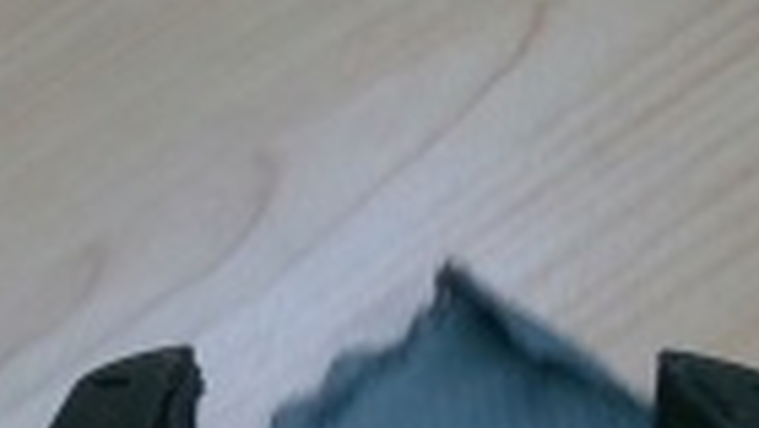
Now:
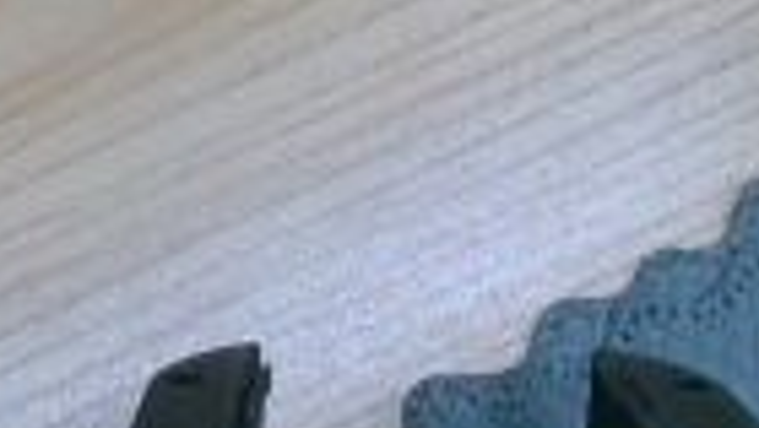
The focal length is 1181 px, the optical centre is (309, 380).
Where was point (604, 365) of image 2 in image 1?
on the gripper
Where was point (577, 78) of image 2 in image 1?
out of view
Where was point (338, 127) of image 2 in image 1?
out of view
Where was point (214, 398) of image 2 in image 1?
on the gripper
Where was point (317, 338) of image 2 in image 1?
out of view
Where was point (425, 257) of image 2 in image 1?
out of view
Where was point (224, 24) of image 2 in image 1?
out of view
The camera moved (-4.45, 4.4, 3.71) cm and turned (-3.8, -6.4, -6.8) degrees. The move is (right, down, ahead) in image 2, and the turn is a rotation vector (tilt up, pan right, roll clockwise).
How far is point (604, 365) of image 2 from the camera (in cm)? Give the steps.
In image 1: it moves with the camera, so can't triangulate
Depth by eye ≈ 9.0 cm
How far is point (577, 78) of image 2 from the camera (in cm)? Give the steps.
In image 1: out of view, so can't triangulate
Depth by eye ≈ 13.4 cm
